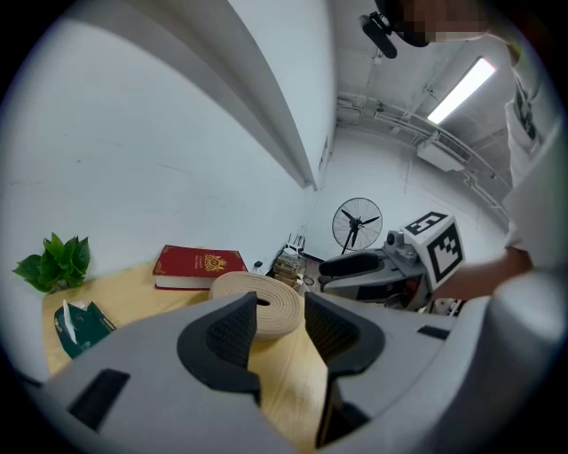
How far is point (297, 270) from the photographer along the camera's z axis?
6.134 feet

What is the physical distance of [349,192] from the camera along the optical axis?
8.884ft

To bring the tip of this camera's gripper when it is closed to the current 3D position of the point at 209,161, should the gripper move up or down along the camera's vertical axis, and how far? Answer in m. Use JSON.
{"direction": "up", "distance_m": 0.312}

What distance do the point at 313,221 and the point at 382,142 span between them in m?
2.505

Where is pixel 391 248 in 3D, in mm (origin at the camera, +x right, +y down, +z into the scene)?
(160, 32, 166)

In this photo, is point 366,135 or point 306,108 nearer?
point 306,108

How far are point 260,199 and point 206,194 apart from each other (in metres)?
0.499

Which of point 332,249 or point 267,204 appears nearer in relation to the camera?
point 267,204

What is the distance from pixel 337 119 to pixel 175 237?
11.693ft

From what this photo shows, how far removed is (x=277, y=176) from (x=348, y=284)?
1111mm

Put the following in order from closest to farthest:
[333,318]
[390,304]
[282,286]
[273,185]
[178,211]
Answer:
[333,318] < [390,304] < [282,286] < [178,211] < [273,185]

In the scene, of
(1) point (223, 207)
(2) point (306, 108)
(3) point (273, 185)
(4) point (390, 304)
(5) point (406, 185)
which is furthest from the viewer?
(5) point (406, 185)

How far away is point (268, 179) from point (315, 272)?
2121 millimetres

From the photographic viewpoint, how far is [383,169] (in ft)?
8.051

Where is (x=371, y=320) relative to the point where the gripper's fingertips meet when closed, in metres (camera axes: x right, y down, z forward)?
(0.040, -0.002, -0.054)

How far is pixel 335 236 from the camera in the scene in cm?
199.2

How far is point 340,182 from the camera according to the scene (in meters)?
2.739

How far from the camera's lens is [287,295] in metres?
0.329

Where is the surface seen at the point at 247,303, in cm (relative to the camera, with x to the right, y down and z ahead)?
(-2.8, 5.9, 9.3)

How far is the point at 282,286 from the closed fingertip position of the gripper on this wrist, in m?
0.265

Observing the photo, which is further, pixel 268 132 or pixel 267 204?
pixel 267 204

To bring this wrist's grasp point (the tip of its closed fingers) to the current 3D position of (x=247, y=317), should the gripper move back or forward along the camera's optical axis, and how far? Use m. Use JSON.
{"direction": "back", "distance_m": 0.018}

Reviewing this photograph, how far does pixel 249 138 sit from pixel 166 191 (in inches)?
19.48

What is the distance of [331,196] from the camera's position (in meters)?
2.810

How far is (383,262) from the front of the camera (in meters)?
0.158

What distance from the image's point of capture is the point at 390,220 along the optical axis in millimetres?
2499

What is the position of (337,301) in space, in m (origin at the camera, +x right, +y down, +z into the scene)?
(0.038, 0.053, 0.083)
